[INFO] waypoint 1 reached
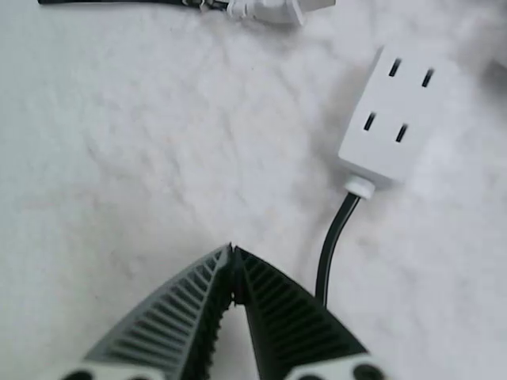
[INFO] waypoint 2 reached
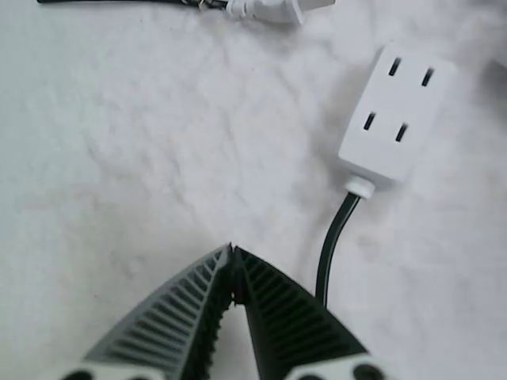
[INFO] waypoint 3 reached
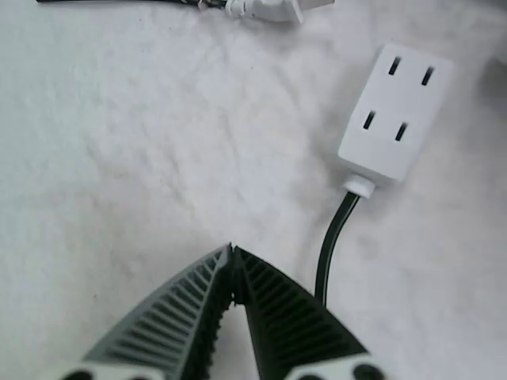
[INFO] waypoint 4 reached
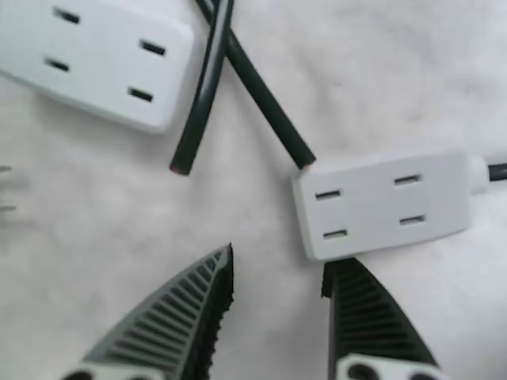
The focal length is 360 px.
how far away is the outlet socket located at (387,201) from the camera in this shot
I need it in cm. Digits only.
10.3
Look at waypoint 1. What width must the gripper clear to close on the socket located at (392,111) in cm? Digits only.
2.5
